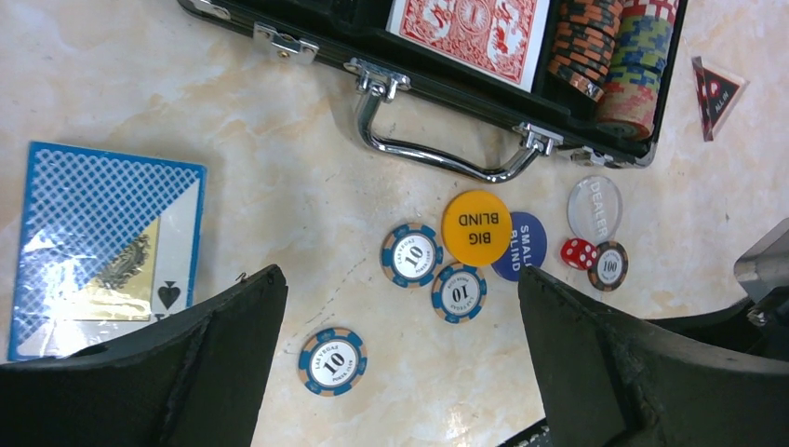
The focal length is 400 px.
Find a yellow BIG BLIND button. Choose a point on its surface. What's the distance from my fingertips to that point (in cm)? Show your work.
Where the fingertips would meet: pixel (400, 276), depth ≈ 14.9 cm
Yellow BIG BLIND button: pixel (477, 221), depth ≈ 25.6 cm
Ahead = object depth - fingertip depth = 25.6 - 14.9 = 10.7 cm
Right of the fingertips ≈ 4.9 cm
Down from the fingertips ≈ -2.1 cm
Total distance = √(ahead² + right² + down²) = √(10.7² + 4.9² + (-2.1)²) = 12.0 cm
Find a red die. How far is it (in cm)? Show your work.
Pixel: (579, 251)
Edges: (562, 248), (596, 259)
Size in the image = √((596 - 562)² + (259 - 248)²) = 36 px
Real size ≈ 2.4 cm
Distance = focal length × real size / size in the image = 400 × 2.4 / 36 = 26.7 cm
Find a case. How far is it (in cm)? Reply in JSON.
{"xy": [329, 32], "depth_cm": 18.4}
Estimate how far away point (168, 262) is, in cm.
17.8
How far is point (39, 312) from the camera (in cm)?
16.1
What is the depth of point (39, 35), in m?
0.17
